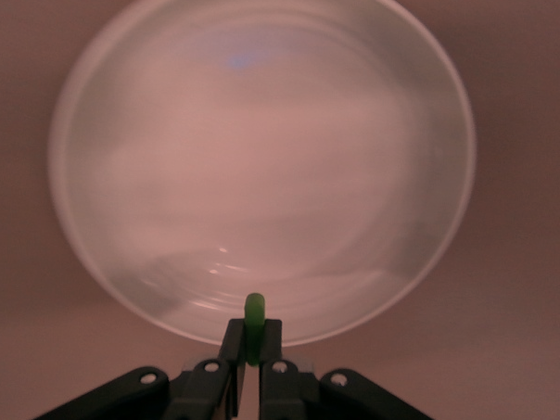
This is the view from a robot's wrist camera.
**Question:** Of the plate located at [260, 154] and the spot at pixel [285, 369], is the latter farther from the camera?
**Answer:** Nope.

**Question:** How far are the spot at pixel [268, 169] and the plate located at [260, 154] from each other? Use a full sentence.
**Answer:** distance from the spot at pixel [268, 169] to the plate located at [260, 154] is roughly 0.4 inches

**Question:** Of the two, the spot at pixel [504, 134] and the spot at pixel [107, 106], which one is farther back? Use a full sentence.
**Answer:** In terms of distance to the camera, between the spot at pixel [504, 134] and the spot at pixel [107, 106] the larger belongs to the spot at pixel [504, 134].

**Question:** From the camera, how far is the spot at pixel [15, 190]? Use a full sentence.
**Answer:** Along the camera's viewing axis, the spot at pixel [15, 190] is 7.3 inches out.

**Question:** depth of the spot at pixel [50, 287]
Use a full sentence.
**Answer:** The spot at pixel [50, 287] sits 8.6 inches from the camera.

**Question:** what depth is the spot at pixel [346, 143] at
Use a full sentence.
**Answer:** Relative to the camera, the spot at pixel [346, 143] sits at a depth of 7.3 inches.

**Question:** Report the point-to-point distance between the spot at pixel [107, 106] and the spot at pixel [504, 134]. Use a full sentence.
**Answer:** The spot at pixel [107, 106] and the spot at pixel [504, 134] are 8.0 inches apart.

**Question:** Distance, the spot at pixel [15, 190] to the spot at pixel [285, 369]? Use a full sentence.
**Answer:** The distance of the spot at pixel [15, 190] from the spot at pixel [285, 369] is about 6.6 inches.

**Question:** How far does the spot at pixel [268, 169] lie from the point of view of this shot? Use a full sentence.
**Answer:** The spot at pixel [268, 169] appears at a camera distance of 7.5 inches.

